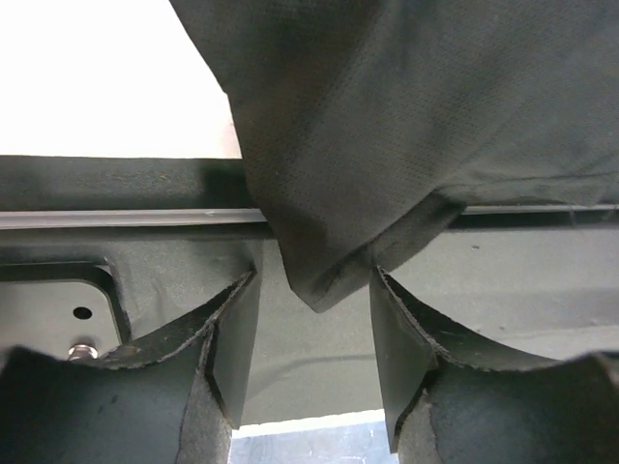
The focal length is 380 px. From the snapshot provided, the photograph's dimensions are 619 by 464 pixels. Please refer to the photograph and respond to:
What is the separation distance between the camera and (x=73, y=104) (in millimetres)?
110

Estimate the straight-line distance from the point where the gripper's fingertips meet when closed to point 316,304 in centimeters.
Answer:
1.9

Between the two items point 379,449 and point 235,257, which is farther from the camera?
point 379,449

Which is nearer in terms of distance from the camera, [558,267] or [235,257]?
[235,257]

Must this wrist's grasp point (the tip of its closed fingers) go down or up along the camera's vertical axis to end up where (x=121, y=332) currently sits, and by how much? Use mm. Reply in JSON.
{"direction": "down", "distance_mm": 20}

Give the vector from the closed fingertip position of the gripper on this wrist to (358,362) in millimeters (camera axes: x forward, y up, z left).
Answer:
(41, -47, -23)

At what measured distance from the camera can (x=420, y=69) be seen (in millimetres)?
114

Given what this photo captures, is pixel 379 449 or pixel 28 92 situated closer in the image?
pixel 28 92

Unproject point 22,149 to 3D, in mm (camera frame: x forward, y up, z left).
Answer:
(114, 26, 89)

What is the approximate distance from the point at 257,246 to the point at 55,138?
7.3cm

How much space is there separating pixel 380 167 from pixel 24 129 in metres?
0.109

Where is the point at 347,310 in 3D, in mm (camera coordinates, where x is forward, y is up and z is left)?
(171, -35, -15)

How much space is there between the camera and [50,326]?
0.135m

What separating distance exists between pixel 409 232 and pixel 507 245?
49mm

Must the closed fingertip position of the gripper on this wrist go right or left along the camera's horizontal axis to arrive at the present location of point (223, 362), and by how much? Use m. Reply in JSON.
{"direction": "left", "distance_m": 0.021}

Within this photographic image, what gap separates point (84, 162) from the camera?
0.119 m

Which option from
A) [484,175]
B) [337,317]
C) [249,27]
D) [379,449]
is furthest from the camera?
[379,449]

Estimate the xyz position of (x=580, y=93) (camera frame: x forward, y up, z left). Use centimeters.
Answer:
(13.4, 5.0, -9.5)

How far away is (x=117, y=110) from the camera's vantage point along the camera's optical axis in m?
0.113

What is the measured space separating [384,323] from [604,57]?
117mm

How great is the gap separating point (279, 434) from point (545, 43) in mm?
217

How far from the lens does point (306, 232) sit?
13.6 cm

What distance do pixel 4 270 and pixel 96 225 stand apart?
0.034 meters

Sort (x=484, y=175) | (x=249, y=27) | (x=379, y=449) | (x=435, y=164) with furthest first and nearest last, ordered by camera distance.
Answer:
(x=379, y=449), (x=484, y=175), (x=435, y=164), (x=249, y=27)

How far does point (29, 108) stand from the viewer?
0.108 metres

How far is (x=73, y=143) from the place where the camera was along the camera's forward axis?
0.378 ft

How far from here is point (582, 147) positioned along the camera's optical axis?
14.7cm
